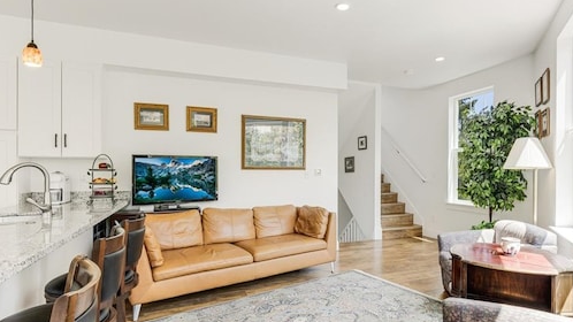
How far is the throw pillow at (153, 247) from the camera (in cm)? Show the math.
Edge pixels: (146, 227), (158, 267)
True span ≈ 36.9 cm
Span in the image = sqrt((158 - 146)^2 + (267 - 227)^2) = 42 px
Focal length ≈ 350 px
Distance = focal length * true span / span in the image = 350 * 36.9 / 42 = 307.5 cm
